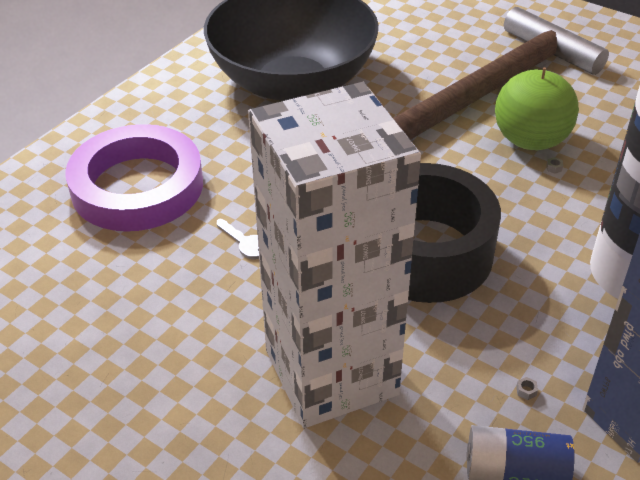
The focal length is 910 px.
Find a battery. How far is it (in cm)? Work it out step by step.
Pixel: (518, 455)
Edge pixels: (467, 452), (573, 452)
Size in pixels = 573 - 467 = 106 px
Physical size ~ 6.3 cm
Depth = focal length * physical size / size in pixels = 910 * 6.3 / 106 = 54.1 cm
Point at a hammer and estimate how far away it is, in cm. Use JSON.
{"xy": [504, 68], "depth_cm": 86.1}
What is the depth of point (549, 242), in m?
0.723
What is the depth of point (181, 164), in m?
0.759
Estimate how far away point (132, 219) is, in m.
0.727
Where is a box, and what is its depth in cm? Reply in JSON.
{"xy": [334, 246], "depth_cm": 49.3}
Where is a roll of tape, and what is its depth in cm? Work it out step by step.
Pixel: (140, 205)
Edge pixels: (68, 187), (201, 168)
Size in pixels = sqrt((201 - 68)**2 + (187 - 168)**2) = 134 px
Physical size ~ 10.8 cm
Depth = focal length * physical size / size in pixels = 910 * 10.8 / 134 = 73.3 cm
